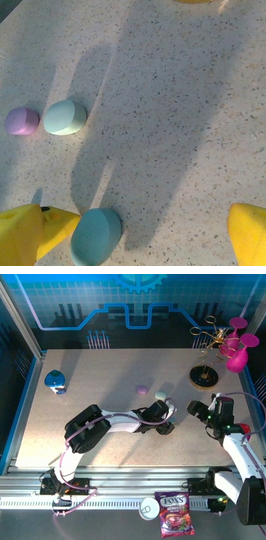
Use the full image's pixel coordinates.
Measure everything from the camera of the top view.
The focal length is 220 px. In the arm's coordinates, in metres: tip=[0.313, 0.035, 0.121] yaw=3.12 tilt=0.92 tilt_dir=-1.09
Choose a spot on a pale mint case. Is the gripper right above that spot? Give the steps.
Pale mint case: pixel (64, 117)
Going straight down, the gripper lands at: (207, 210)
Gap right in the image ≈ -0.151 m
Gap up in the image ≈ 0.107 m
Image right, in the arm's axes = (cos(yaw), sin(yaw)) = (cos(3.12), sin(3.12)) = (-1.000, 0.022)
Image up, in the arm's axes = (-sin(yaw), cos(yaw)) = (-0.022, -1.000)
Move = gap right × image right + gap up × image up = -0.151 × (-1.000, 0.022) + 0.107 × (-0.022, -1.000) = (0.149, -0.110) m
New position = tip + move = (0.313, 0.035) + (0.149, -0.110) = (0.462, -0.075) m
Length of the move = √(0.149² + (-0.110)²) = 0.185 m
Lined up (within 0.02 m)? 0.185 ≥ 0.02, so no
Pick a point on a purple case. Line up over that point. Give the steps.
Purple case: pixel (21, 121)
Going straight down, the gripper lands at: (207, 210)
Gap right in the image ≈ -0.245 m
Gap up in the image ≈ 0.121 m
Image right, in the arm's axes = (cos(yaw), sin(yaw)) = (cos(3.12), sin(3.12)) = (-1.000, 0.022)
Image up, in the arm's axes = (-sin(yaw), cos(yaw)) = (-0.022, -1.000)
Move = gap right × image right + gap up × image up = -0.245 × (-1.000, 0.022) + 0.121 × (-0.022, -1.000) = (0.242, -0.126) m
New position = tip + move = (0.313, 0.035) + (0.242, -0.126) = (0.555, -0.091) m
Length of the move = √(0.242² + (-0.126)²) = 0.273 m
Lined up to begin with (within 0.02 m)? 0.273 ≥ 0.02, so no
